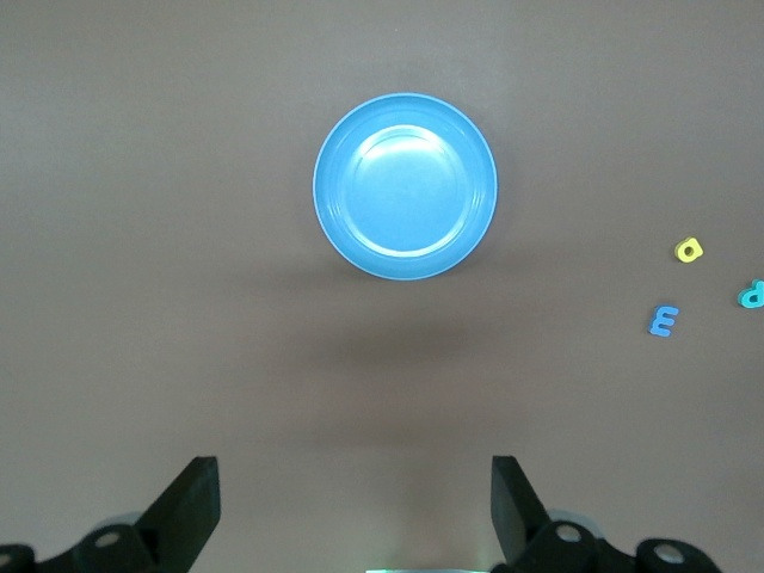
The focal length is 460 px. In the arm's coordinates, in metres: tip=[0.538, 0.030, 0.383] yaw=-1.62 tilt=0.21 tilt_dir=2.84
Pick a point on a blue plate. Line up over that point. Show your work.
Blue plate: pixel (404, 178)
Where the gripper would land: (393, 250)
Offset right in the image ≈ 0.012 m
Offset up in the image ≈ 0.080 m
Image right, in the arm's axes = (cos(yaw), sin(yaw)) = (cos(-1.62), sin(-1.62)) = (-0.049, -0.999)
Image up, in the arm's axes = (-sin(yaw), cos(yaw)) = (0.999, -0.049)
Move = offset right × image right + offset up × image up = 0.012 × (-0.049, -0.999) + 0.080 × (0.999, -0.049) = (0.079, -0.016) m
Goal = tip + move = (0.538, 0.030) + (0.079, -0.016) = (0.617, 0.014) m
Length of the move = √(0.079² + (-0.016)²) = 0.081 m
Lined up before moving (within 0.02 m)? 0.081 ≥ 0.02, so no
